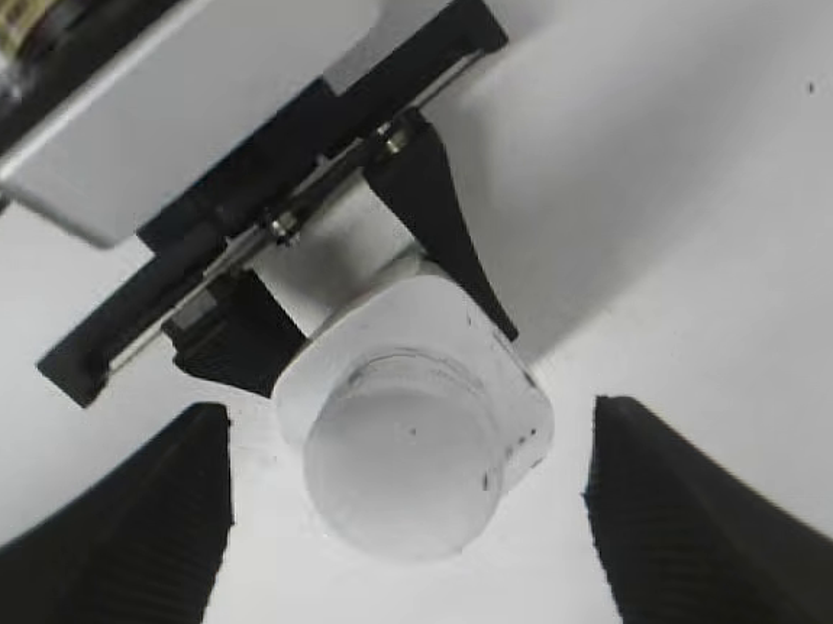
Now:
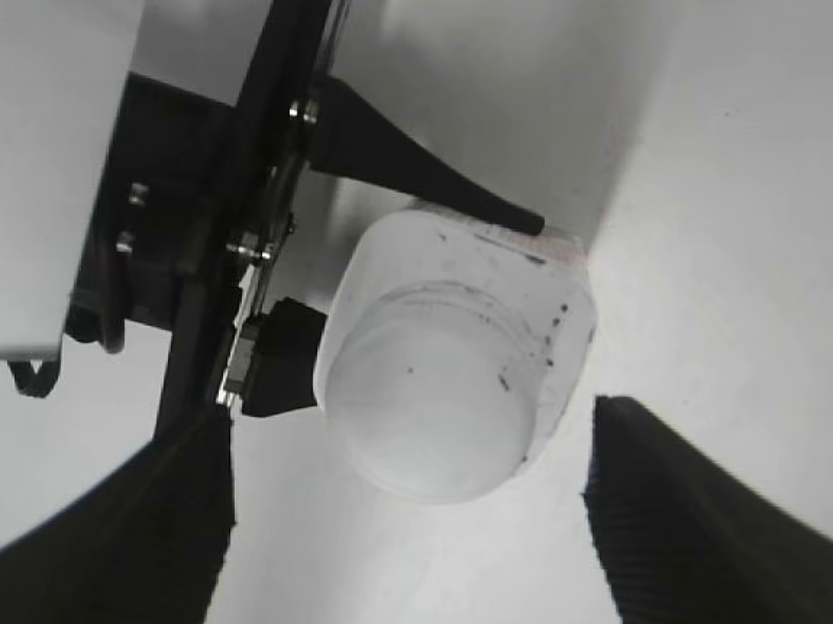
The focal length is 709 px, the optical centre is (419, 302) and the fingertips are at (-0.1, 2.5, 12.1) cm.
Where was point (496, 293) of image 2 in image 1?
[490, 393]
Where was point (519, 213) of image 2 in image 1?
[504, 321]
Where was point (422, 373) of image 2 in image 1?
[420, 438]
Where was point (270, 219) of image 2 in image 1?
[311, 210]
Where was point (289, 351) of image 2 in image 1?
[254, 328]
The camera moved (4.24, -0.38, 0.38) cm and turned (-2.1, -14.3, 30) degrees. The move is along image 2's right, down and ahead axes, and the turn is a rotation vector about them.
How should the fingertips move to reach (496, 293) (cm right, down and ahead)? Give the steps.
Match in image 1: (490, 393)
Lens distortion: small
With the camera's turn undone = (490, 393) rotated by (2.1, 14.3, -30) degrees = (701, 275)
Parallax in x = 701 - 496 = 205 px
Pixels from centre = 701 - 419 = 282 px
Depth = (focal length × move right - pixels from centre × move ahead) / parallax = (709 × 4.24 - 282 × 0.38) / 205 = (3006.16 - 107.16) / 205 = 2899 / 205 = 14.1 cm
Right of the camera = (x - centre x) × depth / focal length = (496 - 419) × 14.1 / 709 = 1.5 cm
Down from the camera = (y - centre y) × depth / focal length = (293 - 302) × 14.1 / 709 = -0.2 cm
Offset = (right, down, depth) - fingertips = (1.5, -0.2, 14.1) - (-0.1, 2.5, 12.1) = (1.6, -2.7, 2.0) cm
Between the fingers? no
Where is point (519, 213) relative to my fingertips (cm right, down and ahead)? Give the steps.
Match in image 1: (504, 321)
Lens distortion: small
With the camera's turn undone = (504, 321) rotated by (2.1, 14.3, -30) degrees = (676, 201)
Parallax in x = 676 - 519 = 157 px
Pixels from centre = 676 - 419 = 257 px
Depth = (focal length × move right - pixels from centre × move ahead) / parallax = (709 × 4.24 - 257 × 0.38) / 157 = (3006.16 - 97.66) / 157 = 2908.5 / 157 = 18.5 cm
Right of the camera = (x - centre x) × depth / focal length = (519 - 419) × 18.5 / 709 = 2.6 cm
Down from the camera = (y - centre y) × depth / focal length = (213 - 302) × 18.5 / 709 = -2.3 cm
Offset = (right, down, depth) - fingertips = (2.6, -2.3, 18.5) - (-0.1, 2.5, 12.1) = (2.7, -4.8, 6.4) cm
Between the fingers? no
